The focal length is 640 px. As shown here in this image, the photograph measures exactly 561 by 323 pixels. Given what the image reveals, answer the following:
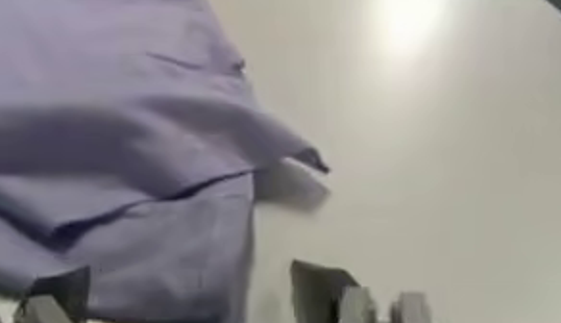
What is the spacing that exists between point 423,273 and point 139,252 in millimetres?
110

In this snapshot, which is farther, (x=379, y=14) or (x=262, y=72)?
(x=379, y=14)

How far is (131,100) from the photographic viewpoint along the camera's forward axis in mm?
279

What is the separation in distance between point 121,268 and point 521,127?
0.236 meters

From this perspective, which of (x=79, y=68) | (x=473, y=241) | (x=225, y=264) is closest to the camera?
(x=225, y=264)

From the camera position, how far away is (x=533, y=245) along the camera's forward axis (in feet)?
0.911

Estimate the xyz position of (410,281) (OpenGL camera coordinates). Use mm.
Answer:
(49, -46, -249)

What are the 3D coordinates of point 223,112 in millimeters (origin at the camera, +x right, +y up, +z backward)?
(-26, 22, -289)

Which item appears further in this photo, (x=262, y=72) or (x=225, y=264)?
(x=262, y=72)

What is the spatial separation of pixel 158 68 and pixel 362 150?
0.401ft

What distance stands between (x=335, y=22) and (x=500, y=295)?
0.822 ft

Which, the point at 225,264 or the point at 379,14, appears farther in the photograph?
the point at 379,14

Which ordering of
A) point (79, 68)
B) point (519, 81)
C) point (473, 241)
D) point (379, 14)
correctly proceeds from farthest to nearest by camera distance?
point (379, 14), point (519, 81), point (79, 68), point (473, 241)

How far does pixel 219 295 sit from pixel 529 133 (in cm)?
21.2

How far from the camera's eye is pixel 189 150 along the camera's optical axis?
276mm

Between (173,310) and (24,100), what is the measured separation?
0.378 ft

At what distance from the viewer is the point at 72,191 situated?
256mm

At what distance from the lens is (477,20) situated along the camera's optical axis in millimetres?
484

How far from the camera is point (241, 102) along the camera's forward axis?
293mm

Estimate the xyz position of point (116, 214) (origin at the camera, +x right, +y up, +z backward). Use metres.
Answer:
(-0.067, -0.021, -0.253)

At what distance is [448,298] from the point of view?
244 millimetres

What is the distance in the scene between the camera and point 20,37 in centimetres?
36.4

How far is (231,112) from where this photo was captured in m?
0.289
